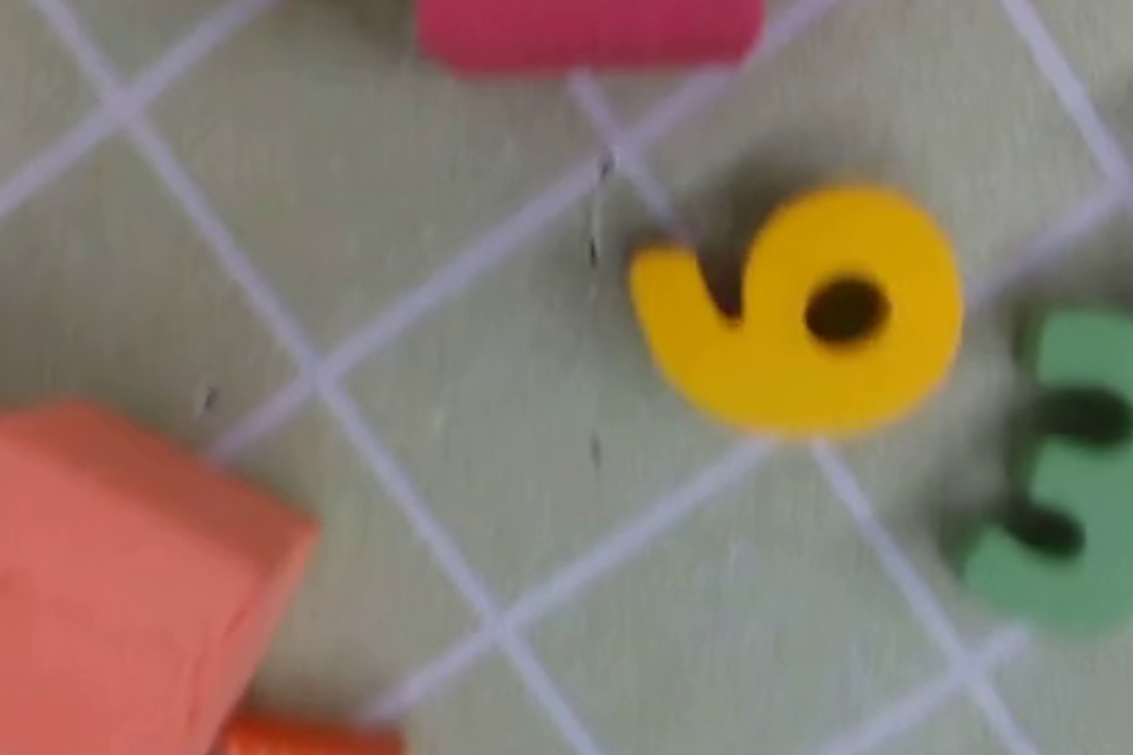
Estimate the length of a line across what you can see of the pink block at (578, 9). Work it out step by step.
Real span ≈ 3.5 cm
Endpoints: (418, 9), (761, 9)
Span in the image = 761 - 418 = 343 px
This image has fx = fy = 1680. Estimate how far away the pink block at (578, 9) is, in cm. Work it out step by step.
Distance = focal length · real span / span in the image = 1680 · 3.5 / 343 = 17.1 cm
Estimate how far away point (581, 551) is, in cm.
22.0
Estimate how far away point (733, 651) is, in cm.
22.2
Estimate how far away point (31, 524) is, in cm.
18.3
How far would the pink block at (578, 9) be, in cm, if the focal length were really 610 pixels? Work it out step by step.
Distance = focal length · real span / span in the image = 610 · 3.5 / 343 = 6.2 cm
